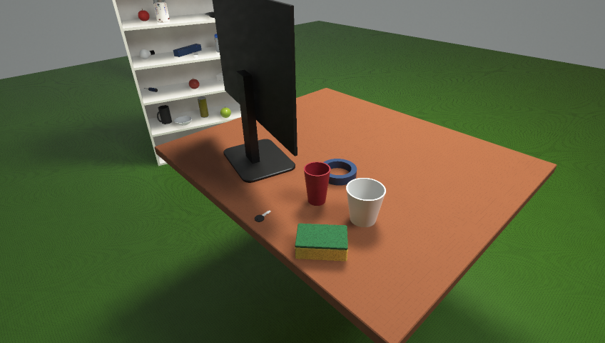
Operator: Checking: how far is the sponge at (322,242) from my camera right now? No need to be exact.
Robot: about 73cm
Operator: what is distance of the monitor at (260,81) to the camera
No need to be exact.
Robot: about 89cm
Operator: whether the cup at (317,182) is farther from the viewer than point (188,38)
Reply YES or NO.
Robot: NO
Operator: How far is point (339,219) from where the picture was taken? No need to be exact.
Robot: about 86cm
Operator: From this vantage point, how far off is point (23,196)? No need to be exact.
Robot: about 199cm
